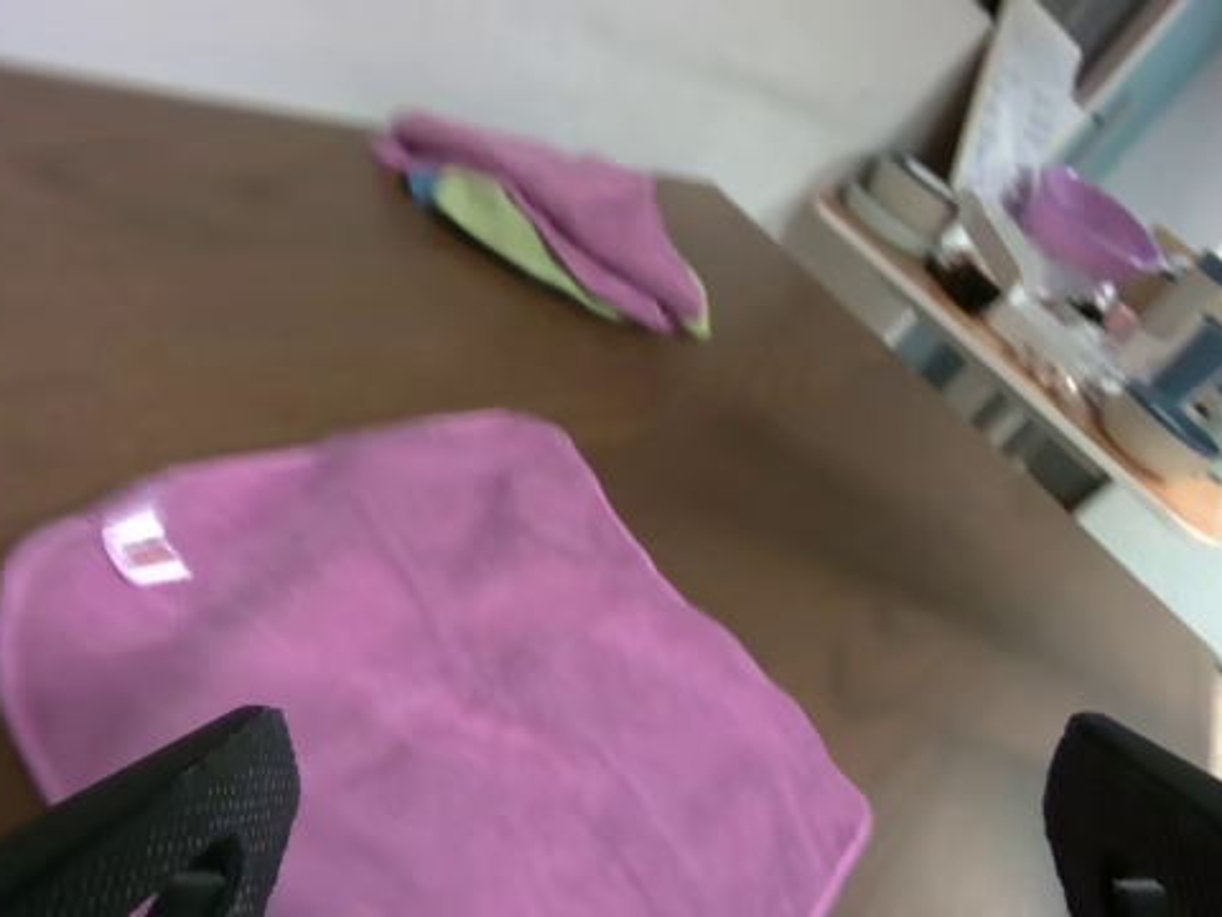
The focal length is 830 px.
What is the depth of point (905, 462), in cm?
76.4
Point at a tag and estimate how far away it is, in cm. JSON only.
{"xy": [151, 564], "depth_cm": 29.2}
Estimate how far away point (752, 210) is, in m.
1.271
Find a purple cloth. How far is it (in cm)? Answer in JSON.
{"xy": [563, 760], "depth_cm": 32.9}
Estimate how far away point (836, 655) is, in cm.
48.8
